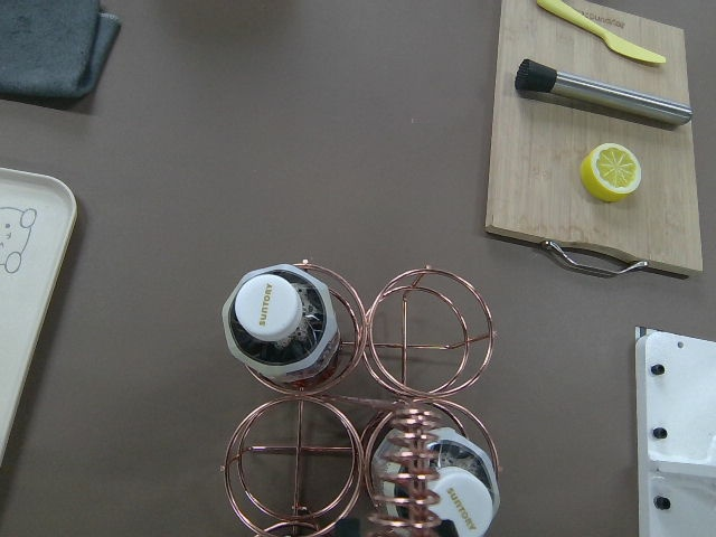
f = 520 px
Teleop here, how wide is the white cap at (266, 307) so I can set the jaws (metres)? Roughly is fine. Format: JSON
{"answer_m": 0.03}
